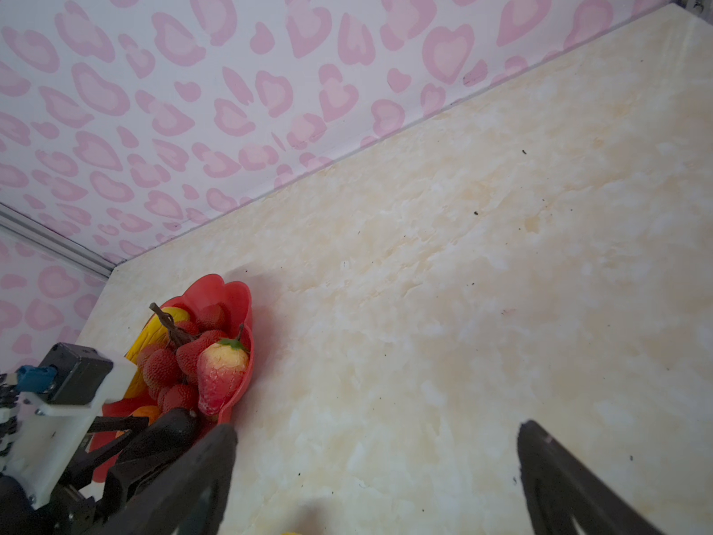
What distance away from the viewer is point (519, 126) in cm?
36.7

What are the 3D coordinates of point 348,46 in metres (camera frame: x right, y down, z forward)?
(-0.010, -0.294, 0.427)

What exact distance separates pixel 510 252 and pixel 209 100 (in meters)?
0.495

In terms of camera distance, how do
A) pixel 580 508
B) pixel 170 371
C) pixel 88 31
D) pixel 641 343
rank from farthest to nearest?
pixel 88 31 > pixel 170 371 > pixel 641 343 > pixel 580 508

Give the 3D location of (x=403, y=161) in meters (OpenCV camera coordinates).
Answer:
(0.071, -0.147, 0.442)

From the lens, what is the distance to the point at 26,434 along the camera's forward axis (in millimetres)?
206

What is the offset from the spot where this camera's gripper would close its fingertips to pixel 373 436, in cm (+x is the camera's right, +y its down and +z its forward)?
(1.2, 9.3, 17.7)

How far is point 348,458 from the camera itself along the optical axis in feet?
0.894

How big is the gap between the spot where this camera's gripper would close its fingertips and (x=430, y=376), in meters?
0.194

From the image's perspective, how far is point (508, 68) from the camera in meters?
0.441

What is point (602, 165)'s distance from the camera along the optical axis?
0.290m

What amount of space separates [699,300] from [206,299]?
20.53 inches

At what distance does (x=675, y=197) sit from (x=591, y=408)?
0.189m

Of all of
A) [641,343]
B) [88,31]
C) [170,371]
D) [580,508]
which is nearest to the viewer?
[580,508]

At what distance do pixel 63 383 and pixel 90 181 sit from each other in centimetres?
56.5

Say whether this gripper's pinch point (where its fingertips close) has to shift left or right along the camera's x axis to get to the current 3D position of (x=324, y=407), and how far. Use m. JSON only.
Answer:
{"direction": "left", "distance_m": 0.037}

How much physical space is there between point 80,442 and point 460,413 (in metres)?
0.283

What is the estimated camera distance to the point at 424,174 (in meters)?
0.406

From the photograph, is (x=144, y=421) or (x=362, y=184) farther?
(x=362, y=184)

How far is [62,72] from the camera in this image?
1.529 ft

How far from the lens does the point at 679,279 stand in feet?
0.707

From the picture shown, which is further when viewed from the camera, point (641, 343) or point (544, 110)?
point (544, 110)

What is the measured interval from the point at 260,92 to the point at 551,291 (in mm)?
480

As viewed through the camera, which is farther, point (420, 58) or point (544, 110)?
point (420, 58)

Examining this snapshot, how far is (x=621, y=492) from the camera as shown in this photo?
179 millimetres

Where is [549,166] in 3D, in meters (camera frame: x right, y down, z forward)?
(0.214, -0.105, 0.319)

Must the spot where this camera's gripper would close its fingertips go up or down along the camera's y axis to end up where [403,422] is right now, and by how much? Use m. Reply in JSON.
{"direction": "down", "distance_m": 0.078}
